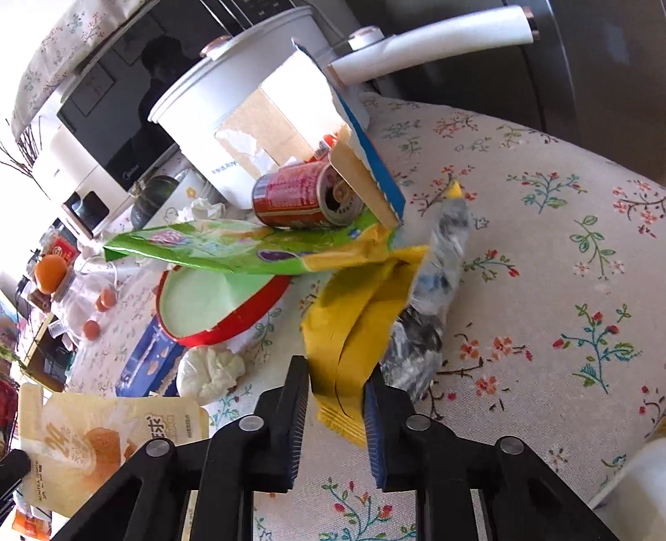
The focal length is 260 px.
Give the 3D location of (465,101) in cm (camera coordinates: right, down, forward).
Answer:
(24.3, -31.8, 42.5)

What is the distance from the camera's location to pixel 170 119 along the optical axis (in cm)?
25.1

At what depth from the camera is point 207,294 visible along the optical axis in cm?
20.2

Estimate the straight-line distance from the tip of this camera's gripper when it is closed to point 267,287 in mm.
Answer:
81

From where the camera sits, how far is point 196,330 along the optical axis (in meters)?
0.185

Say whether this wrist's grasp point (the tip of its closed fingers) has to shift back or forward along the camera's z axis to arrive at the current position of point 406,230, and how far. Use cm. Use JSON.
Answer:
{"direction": "forward", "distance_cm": 6.0}

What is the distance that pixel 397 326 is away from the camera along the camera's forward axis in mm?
112

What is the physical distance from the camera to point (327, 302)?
0.132 meters

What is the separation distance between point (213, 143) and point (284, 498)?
0.313 meters

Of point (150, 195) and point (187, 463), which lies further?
point (150, 195)

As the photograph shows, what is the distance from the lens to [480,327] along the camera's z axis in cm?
12.5

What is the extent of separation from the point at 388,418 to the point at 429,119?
0.963 ft

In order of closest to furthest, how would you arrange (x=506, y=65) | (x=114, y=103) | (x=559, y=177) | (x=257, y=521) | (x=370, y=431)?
(x=370, y=431) < (x=257, y=521) < (x=559, y=177) < (x=506, y=65) < (x=114, y=103)

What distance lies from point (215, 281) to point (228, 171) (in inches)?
6.03

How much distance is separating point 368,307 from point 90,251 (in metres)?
0.720

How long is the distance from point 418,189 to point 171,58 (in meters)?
0.499

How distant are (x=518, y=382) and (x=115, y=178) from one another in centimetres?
66.9

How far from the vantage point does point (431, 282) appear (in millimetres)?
119

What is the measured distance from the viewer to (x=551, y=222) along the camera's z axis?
0.431ft

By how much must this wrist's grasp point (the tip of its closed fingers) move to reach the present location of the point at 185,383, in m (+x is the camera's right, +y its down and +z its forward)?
(-0.093, 0.031, 0.027)

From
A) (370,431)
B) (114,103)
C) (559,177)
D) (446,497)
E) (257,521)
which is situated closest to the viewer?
(446,497)

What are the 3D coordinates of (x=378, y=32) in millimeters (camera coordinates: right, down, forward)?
(43, -227, 200)

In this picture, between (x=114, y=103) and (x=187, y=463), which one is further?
(x=114, y=103)

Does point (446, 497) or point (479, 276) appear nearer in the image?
point (446, 497)

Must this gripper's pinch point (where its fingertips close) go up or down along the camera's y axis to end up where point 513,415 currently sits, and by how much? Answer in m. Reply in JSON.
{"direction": "down", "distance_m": 0.022}

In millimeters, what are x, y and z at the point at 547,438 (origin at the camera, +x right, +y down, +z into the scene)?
(88, 66, 81)

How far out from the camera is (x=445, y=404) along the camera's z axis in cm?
11.3
